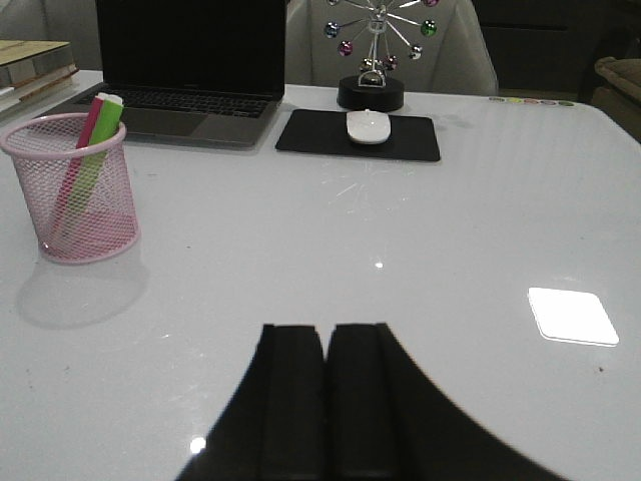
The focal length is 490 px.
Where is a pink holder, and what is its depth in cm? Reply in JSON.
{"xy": [76, 189], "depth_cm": 37.9}
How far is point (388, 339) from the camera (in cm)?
10.8
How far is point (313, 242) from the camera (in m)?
0.447
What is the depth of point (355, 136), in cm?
62.6
